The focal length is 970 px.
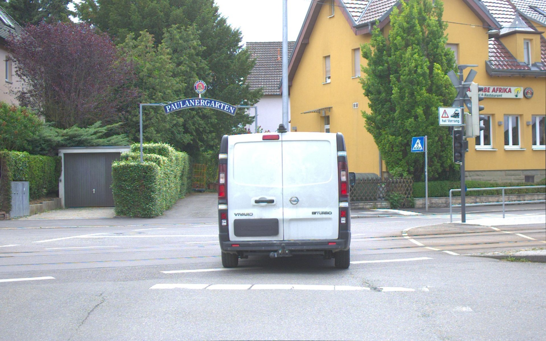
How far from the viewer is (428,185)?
40.3 m

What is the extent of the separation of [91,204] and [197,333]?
103 feet

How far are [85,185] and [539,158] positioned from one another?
20606mm

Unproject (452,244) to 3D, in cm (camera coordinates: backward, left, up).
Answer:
(-1953, -364, -155)

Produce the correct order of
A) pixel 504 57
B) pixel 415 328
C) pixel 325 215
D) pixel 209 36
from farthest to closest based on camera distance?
1. pixel 209 36
2. pixel 504 57
3. pixel 325 215
4. pixel 415 328

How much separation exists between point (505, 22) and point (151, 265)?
106 ft

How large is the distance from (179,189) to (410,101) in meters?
10.0

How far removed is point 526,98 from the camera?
44.4 m

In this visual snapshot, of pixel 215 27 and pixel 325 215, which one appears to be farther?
pixel 215 27

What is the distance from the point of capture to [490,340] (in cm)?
849

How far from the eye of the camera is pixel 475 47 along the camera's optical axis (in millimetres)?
43390

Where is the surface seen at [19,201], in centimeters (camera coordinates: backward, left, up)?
(-3260, 842, -113)

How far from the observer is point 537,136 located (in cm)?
4473

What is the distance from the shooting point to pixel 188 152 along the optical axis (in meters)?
44.6

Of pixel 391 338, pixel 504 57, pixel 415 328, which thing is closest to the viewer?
pixel 391 338

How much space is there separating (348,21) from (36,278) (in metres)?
34.1

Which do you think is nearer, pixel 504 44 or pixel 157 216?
pixel 157 216

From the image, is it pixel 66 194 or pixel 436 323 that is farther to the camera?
pixel 66 194

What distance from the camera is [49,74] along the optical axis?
42109mm

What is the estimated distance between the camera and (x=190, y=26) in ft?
170

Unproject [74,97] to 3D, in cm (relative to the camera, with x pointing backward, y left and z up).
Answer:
(-4095, 828, 292)

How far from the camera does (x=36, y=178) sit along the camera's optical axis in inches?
1390

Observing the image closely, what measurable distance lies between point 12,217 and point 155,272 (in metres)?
19.8
